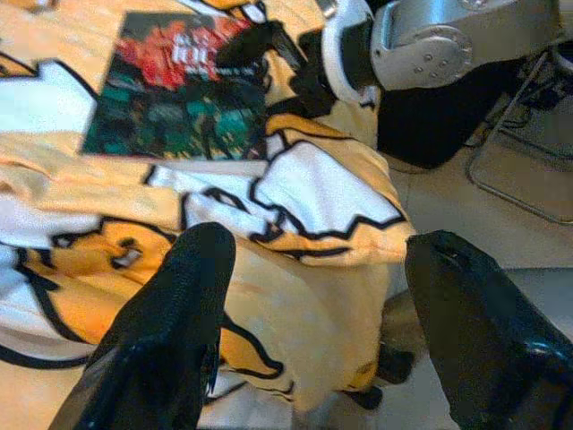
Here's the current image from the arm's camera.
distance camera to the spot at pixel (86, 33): 33 cm
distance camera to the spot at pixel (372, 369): 40 cm
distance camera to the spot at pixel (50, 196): 21 cm
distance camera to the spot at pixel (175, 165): 26 cm
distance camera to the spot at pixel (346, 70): 26 cm
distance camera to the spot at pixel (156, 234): 21 cm
